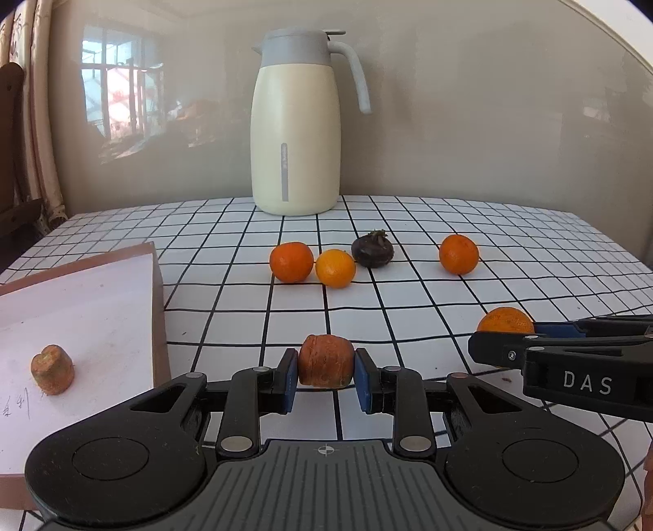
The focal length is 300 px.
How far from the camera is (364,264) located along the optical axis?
307 millimetres

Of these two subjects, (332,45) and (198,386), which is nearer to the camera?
(198,386)

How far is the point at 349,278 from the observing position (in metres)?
0.27

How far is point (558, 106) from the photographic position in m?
0.45

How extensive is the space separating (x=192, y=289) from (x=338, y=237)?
185 millimetres

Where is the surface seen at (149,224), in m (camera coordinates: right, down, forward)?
(-0.277, -0.091, 0.416)

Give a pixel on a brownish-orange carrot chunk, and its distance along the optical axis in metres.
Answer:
(325, 360), 0.142 metres

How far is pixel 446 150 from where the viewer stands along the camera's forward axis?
51.3cm

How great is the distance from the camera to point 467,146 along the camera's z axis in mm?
509

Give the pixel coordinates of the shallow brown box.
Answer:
(160, 310)

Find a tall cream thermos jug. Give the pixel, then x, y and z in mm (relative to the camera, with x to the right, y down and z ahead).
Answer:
(295, 122), at (-40, -208, 359)

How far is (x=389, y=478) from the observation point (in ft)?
0.16

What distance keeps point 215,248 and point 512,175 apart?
1.946 ft

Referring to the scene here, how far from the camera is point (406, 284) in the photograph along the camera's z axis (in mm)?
286

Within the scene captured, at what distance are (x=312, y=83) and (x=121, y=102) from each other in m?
0.40

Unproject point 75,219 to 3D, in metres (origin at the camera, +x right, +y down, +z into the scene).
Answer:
(-0.516, -0.129, 0.460)

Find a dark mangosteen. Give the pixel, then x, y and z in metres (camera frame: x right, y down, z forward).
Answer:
[372,251], at (0.046, -0.030, 0.300)

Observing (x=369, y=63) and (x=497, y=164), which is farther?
(x=497, y=164)

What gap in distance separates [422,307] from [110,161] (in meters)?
0.63

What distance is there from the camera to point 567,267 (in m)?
0.33

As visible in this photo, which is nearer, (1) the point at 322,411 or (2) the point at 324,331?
(1) the point at 322,411
